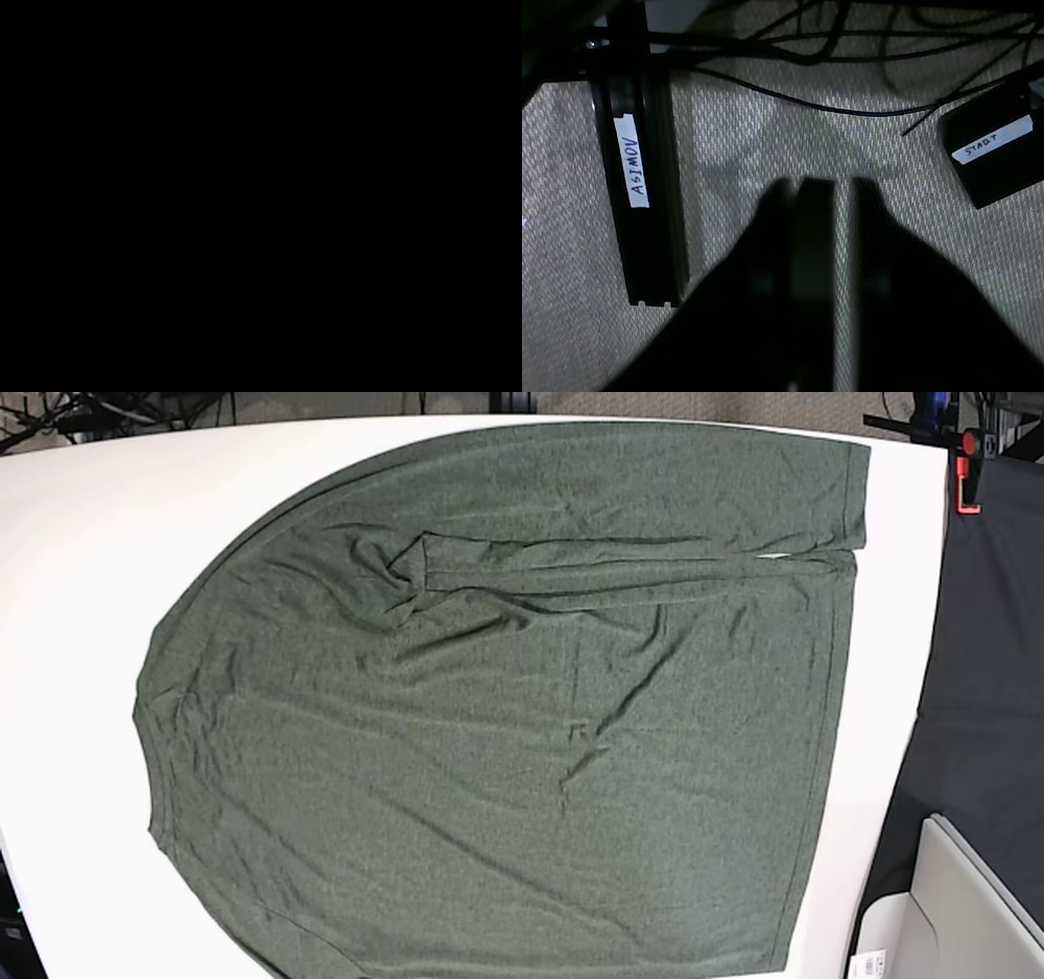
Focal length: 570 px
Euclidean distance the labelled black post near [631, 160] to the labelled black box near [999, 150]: 0.370 m.
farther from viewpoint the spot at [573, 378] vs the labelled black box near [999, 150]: The spot at [573, 378].
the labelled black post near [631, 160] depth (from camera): 0.605 m.
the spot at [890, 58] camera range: 0.576 m.
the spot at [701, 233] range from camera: 0.666 m.
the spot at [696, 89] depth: 0.593 m.
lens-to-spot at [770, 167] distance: 0.622 m.
